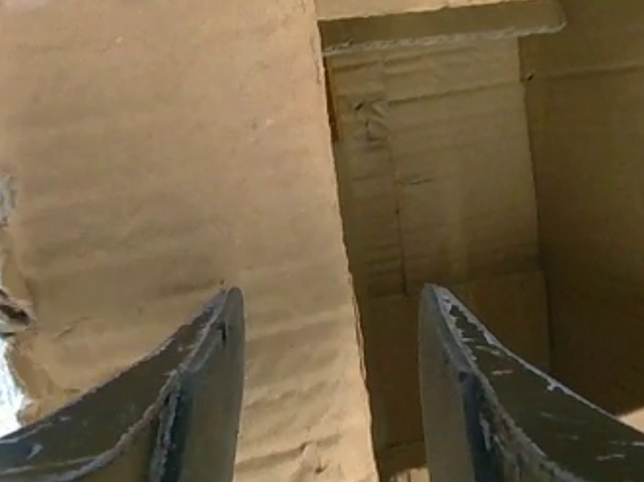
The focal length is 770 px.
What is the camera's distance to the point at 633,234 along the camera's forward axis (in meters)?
0.299

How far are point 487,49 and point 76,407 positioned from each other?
305mm

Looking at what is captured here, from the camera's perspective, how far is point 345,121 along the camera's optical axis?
0.340 metres

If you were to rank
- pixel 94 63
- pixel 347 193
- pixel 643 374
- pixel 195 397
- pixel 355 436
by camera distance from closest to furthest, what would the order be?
pixel 195 397, pixel 94 63, pixel 355 436, pixel 643 374, pixel 347 193

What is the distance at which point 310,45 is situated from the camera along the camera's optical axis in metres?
0.152

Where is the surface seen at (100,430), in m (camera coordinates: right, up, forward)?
(-0.024, -0.020, 0.084)

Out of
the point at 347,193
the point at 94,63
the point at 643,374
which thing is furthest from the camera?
the point at 347,193

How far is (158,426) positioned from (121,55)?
81 millimetres

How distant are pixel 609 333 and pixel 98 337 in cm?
24.6

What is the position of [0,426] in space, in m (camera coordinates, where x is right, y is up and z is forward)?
(-0.130, -0.075, 0.315)

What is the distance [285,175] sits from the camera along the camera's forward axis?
0.154 m

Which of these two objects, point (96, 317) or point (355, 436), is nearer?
point (96, 317)

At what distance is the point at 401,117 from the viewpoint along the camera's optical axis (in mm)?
348

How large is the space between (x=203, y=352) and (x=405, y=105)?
0.839ft

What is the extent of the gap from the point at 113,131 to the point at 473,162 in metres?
0.245

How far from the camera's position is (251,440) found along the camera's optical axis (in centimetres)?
15.9

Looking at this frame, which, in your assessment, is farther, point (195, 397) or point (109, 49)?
point (109, 49)

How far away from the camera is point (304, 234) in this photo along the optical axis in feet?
0.516

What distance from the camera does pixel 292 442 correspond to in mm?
162

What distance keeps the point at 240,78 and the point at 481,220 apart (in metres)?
0.236

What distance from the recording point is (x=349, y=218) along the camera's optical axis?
1.133 feet

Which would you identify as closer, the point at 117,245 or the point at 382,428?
the point at 117,245

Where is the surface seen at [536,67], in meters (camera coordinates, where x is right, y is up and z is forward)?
(0.099, 0.080, 0.347)
